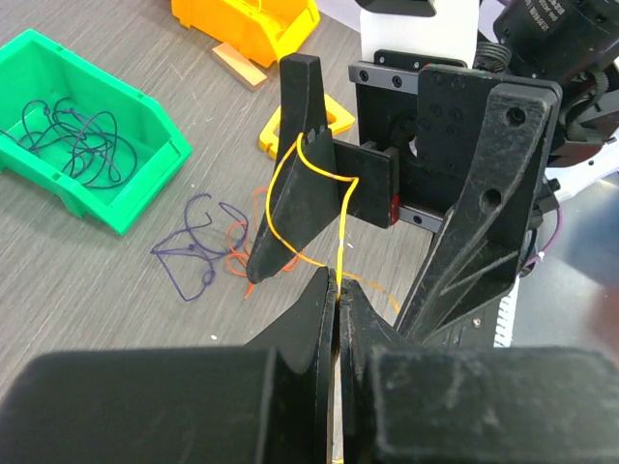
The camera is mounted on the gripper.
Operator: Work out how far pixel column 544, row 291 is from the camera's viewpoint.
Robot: I'd say 21.5 in.
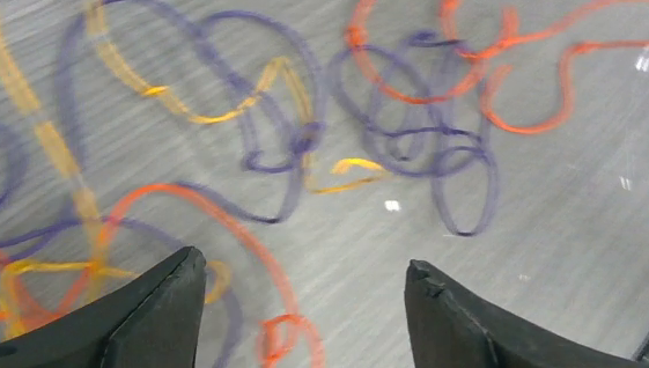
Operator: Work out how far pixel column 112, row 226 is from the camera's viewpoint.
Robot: I'd say 7.0 in.
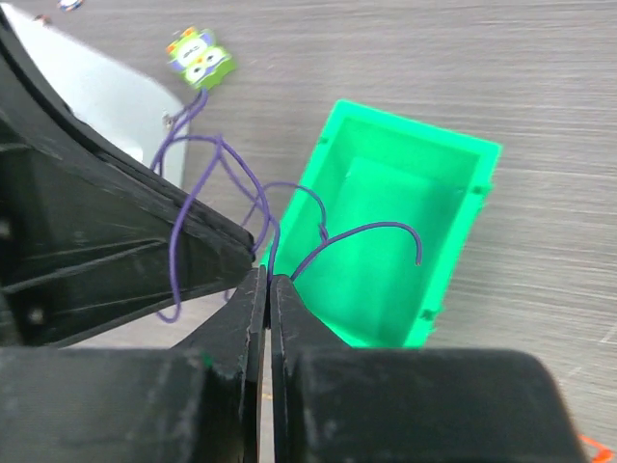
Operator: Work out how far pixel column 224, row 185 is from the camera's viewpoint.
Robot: I'd say 16.0 in.
